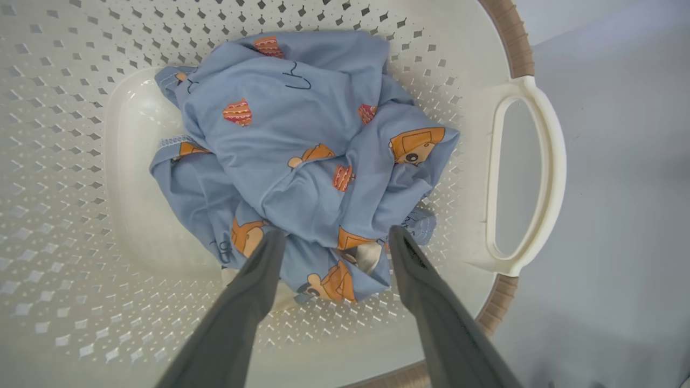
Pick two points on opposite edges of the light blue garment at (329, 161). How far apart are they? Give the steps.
Actual size ≈ 16.5 cm
Opposite edges: (180, 108), (424, 195)
Size in the image = √((424 - 180)² + (195 - 108)²) = 259 px
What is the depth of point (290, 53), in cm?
16.9
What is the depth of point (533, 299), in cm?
34.5
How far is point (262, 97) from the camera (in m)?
0.160
